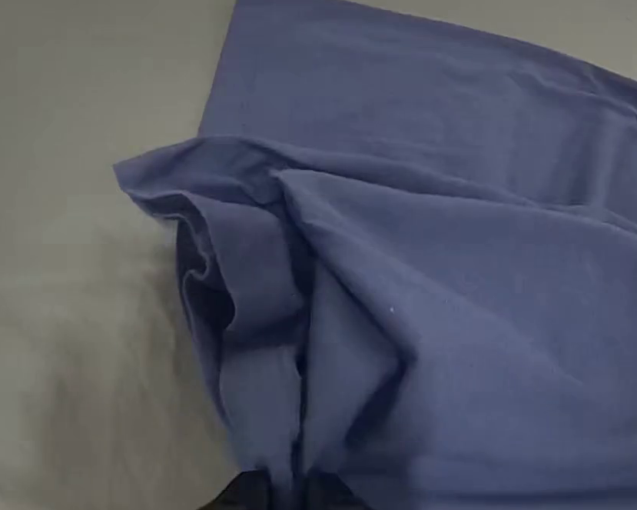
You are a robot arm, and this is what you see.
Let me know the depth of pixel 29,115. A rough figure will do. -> around 19 cm
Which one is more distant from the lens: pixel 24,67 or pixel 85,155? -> pixel 24,67
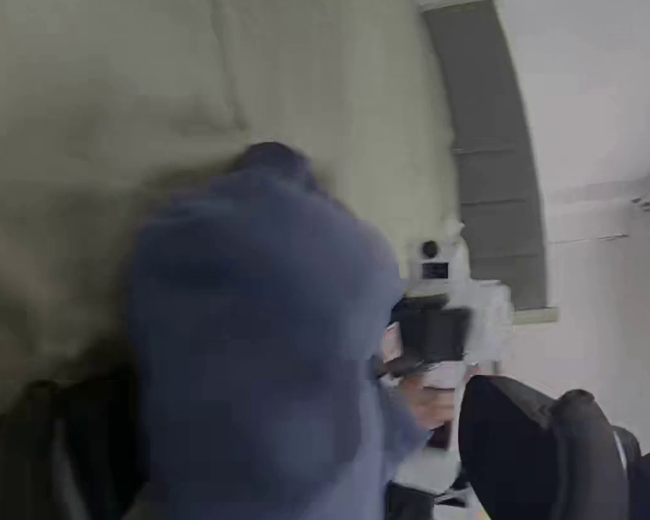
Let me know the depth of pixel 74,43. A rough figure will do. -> around 7 cm
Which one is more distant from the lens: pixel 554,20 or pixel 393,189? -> pixel 554,20
